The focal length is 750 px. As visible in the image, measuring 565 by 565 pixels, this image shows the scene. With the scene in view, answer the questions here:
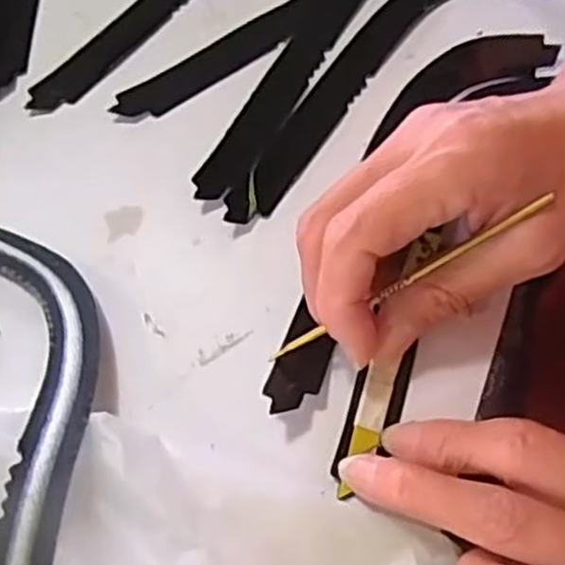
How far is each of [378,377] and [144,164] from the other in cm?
13.4

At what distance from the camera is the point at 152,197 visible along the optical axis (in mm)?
304

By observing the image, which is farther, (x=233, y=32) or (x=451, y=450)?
(x=233, y=32)

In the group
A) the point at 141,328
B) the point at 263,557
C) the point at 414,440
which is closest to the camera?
the point at 263,557

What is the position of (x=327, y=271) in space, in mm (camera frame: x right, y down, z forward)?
(13, -3, 229)

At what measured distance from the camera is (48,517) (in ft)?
0.687

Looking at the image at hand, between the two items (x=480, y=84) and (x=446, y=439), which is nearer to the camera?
(x=446, y=439)

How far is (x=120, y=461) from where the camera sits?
227 millimetres

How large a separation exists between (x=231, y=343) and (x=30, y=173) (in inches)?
4.52

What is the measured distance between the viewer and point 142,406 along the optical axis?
25.7cm

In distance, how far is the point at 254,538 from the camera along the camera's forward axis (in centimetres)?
22.3

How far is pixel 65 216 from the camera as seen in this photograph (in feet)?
0.977

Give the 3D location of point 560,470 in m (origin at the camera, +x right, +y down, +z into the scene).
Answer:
(0.080, 0.054, 0.213)

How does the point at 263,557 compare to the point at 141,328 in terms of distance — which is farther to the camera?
the point at 141,328

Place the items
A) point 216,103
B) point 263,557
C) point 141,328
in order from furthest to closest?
point 216,103
point 141,328
point 263,557

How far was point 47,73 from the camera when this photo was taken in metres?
0.337

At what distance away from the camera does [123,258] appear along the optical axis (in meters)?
0.290

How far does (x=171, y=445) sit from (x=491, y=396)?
0.112 m

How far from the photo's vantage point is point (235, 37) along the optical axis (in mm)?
346

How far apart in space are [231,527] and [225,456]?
28 millimetres

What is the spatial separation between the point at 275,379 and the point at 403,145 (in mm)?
86

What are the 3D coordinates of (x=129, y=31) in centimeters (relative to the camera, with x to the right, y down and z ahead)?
(-7.0, -11.3, 35.0)

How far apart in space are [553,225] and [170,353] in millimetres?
135
